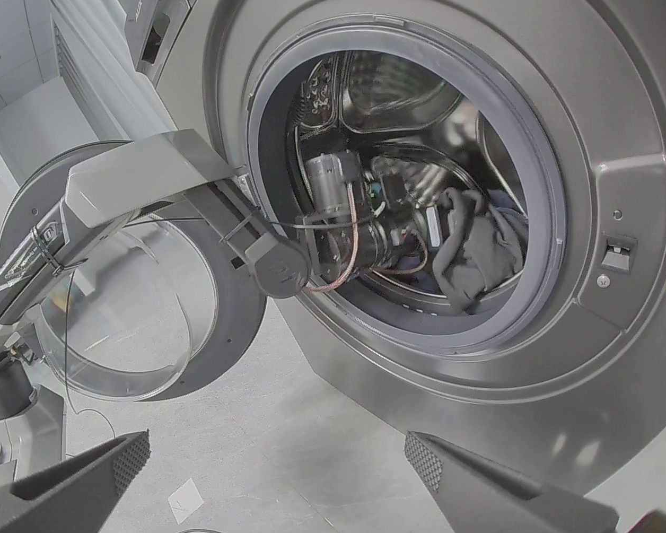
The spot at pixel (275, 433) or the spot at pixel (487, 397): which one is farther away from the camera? The spot at pixel (275, 433).
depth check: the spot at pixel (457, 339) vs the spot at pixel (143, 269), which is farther The spot at pixel (143, 269).
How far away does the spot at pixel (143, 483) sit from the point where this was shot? 49.2 cm.
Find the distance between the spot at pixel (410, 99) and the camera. 42.8 cm.
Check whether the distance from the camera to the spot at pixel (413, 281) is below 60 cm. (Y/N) Y.
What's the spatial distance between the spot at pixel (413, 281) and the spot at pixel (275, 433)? 48.6 cm.
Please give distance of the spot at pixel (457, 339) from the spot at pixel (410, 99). 38.2 cm.
